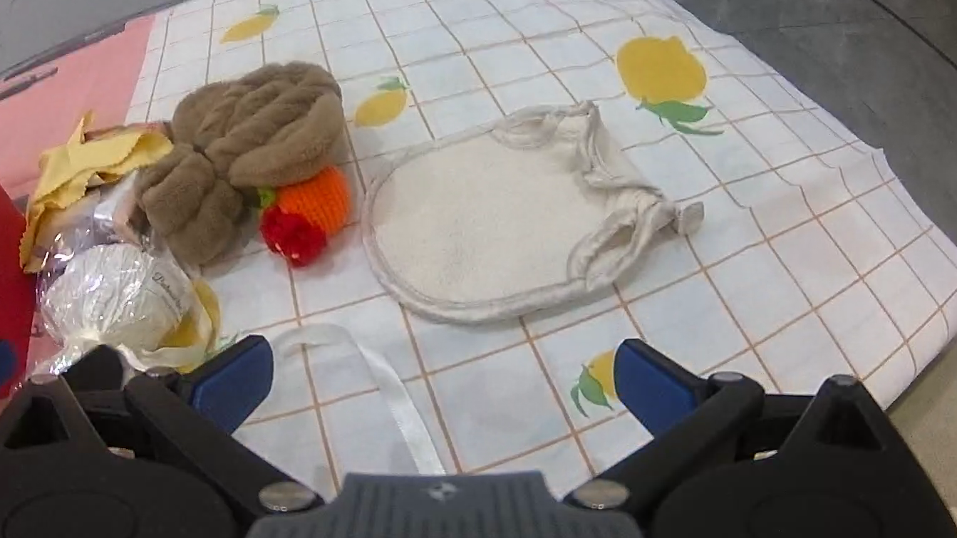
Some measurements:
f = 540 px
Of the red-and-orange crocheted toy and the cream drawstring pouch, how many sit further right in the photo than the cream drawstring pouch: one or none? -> none
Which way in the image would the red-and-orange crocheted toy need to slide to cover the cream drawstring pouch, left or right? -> right
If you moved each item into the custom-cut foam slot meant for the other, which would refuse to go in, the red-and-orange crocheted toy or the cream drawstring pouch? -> the cream drawstring pouch
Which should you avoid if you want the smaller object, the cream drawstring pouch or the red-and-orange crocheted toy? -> the cream drawstring pouch
